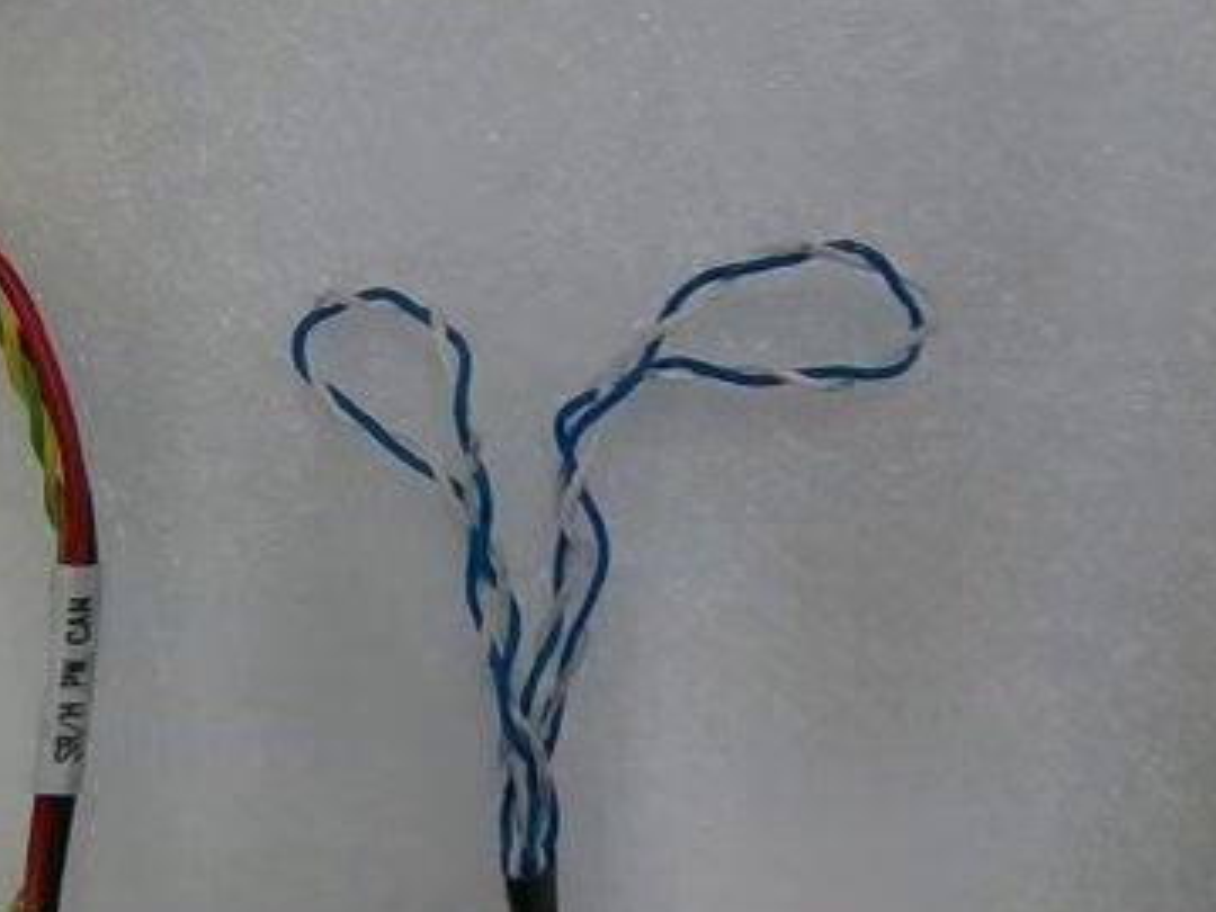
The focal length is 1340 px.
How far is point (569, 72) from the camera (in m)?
0.130
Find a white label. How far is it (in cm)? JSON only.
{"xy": [76, 602], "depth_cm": 13.4}
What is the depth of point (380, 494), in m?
0.136
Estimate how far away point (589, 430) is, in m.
0.135
